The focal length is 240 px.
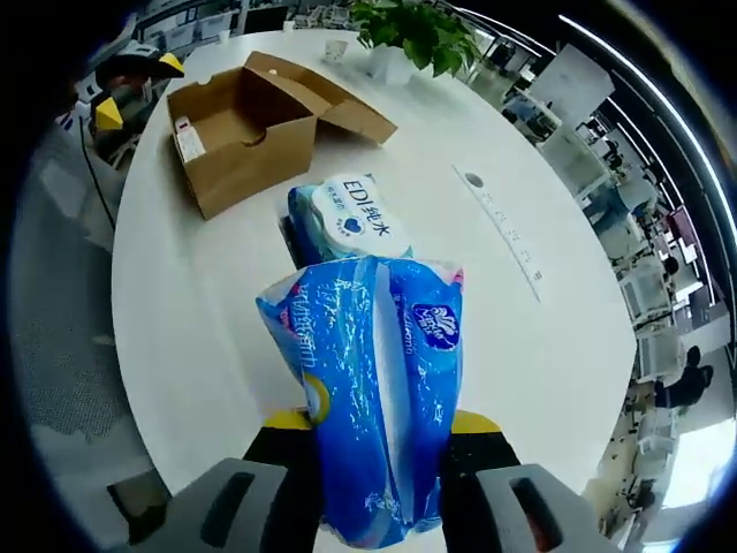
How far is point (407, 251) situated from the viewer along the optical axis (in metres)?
0.208

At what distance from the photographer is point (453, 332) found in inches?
3.42

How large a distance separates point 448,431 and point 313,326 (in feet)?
0.196

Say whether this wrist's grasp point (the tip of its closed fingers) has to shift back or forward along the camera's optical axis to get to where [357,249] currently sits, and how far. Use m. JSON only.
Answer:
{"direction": "forward", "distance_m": 0.063}

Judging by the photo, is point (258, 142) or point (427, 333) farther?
point (258, 142)

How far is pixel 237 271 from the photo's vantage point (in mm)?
218

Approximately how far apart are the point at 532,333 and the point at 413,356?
32.1 cm

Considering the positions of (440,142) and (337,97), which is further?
(440,142)

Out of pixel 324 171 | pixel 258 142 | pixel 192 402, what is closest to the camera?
pixel 192 402

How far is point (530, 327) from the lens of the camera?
31.7cm

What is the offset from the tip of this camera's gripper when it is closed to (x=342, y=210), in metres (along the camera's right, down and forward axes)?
(-0.045, -0.131, 0.074)

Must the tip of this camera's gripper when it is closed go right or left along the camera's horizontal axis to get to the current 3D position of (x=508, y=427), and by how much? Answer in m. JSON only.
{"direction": "right", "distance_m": 0.152}

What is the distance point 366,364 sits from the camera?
7.6 cm

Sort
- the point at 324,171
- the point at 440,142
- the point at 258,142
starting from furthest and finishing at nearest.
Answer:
the point at 440,142, the point at 324,171, the point at 258,142

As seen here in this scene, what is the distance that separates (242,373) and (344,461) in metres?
0.170

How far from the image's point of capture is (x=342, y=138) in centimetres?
33.5

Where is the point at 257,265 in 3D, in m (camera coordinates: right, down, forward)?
(-0.127, -0.032, 0.227)

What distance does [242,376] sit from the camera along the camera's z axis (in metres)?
0.188

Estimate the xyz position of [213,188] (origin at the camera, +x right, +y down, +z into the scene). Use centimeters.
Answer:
(-17.5, -11.4, 19.3)

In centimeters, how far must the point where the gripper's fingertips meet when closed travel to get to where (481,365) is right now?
18.0

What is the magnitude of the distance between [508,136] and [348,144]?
62.9cm

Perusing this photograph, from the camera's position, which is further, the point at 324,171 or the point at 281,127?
the point at 324,171

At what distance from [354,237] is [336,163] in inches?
7.57

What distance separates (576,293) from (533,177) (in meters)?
0.352

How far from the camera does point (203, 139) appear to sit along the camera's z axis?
253 mm

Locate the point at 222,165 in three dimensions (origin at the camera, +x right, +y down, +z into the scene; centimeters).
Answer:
(-15.7, -13.1, 17.8)

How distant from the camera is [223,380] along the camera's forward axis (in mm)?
180
